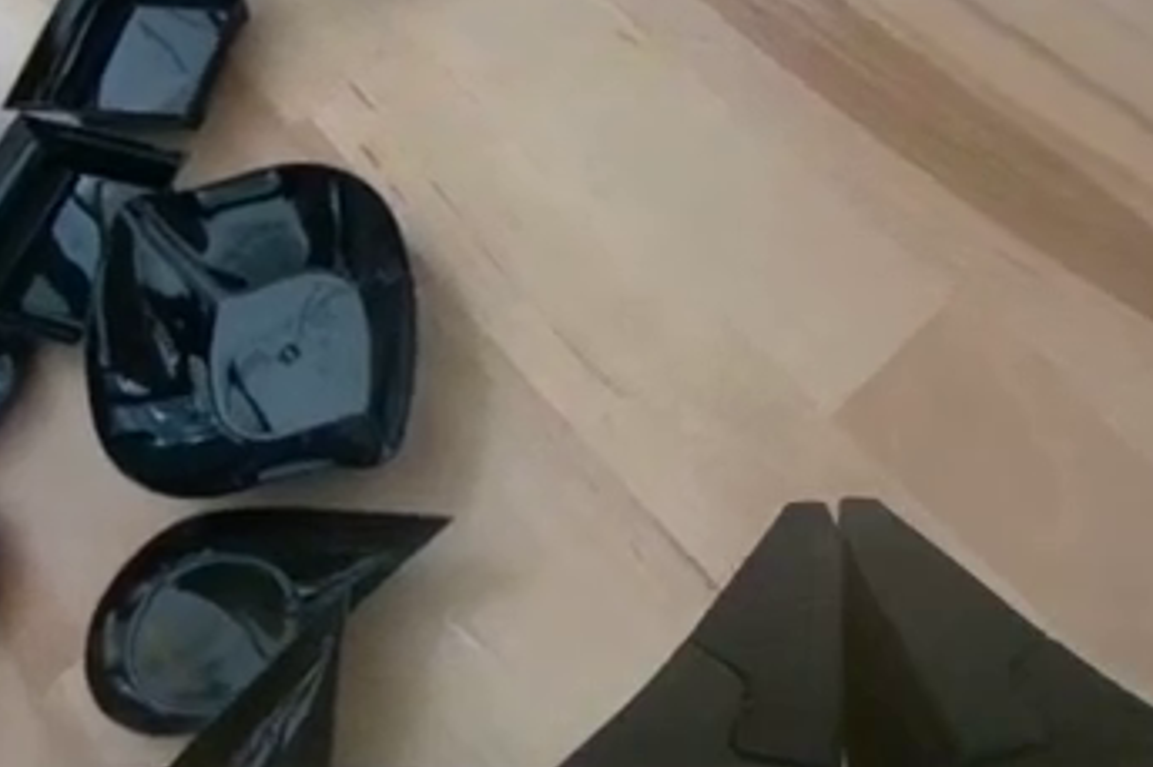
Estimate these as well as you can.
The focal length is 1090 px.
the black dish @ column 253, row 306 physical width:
8.2 centimeters
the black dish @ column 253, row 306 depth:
27.0 centimeters
